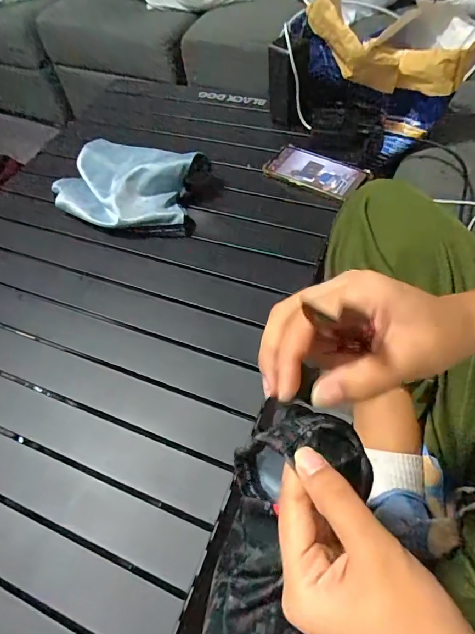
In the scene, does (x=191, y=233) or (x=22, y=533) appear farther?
(x=191, y=233)

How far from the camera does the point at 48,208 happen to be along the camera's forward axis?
26.61 inches

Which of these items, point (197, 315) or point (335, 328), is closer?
point (335, 328)

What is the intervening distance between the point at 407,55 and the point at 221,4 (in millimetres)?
795

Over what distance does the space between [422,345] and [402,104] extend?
706 millimetres

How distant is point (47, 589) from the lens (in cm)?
37.1

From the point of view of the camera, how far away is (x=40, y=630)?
1.157 ft

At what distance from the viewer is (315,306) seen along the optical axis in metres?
0.21

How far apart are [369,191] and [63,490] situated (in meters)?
0.47

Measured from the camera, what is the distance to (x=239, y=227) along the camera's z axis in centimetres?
61.9

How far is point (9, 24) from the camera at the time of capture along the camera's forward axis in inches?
50.35

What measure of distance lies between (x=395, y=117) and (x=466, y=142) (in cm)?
14.1

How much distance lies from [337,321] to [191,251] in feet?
1.37

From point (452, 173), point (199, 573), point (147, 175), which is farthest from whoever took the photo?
point (452, 173)

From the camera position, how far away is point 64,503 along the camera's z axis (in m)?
0.41

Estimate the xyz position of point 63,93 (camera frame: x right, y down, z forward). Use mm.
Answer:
(-640, -819, 1463)

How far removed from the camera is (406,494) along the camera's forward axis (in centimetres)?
39.8

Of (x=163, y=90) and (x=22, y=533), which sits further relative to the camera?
(x=163, y=90)

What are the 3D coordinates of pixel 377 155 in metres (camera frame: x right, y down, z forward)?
(0.261, -0.301, 0.742)

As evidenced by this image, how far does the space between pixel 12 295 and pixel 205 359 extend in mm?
305

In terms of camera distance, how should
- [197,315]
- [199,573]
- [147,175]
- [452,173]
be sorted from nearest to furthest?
[199,573] < [197,315] < [147,175] < [452,173]

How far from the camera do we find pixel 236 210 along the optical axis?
0.63m

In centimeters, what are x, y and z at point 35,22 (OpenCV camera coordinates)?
(-64.2, -93.4, 126.4)
